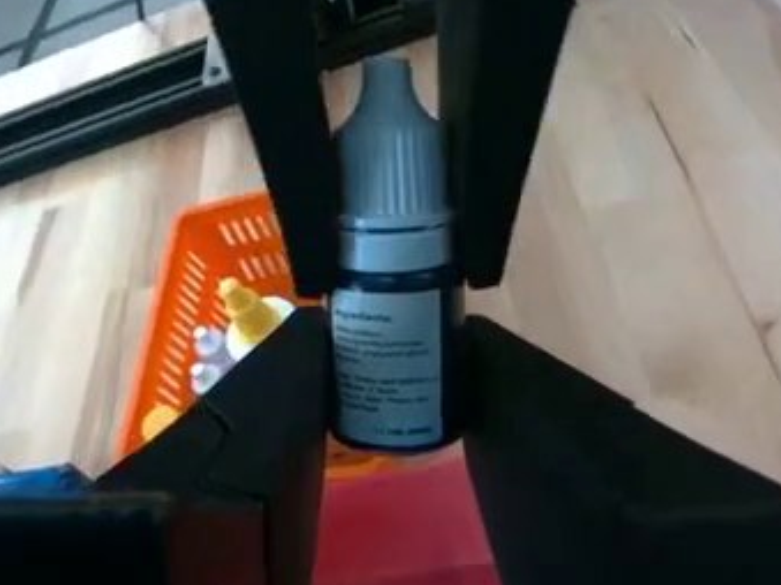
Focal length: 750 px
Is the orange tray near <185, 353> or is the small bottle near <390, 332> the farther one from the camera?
orange tray
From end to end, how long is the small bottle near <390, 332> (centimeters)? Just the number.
4.8
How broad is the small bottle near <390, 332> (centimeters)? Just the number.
1.3
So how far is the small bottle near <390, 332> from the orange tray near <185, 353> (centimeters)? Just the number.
27.4
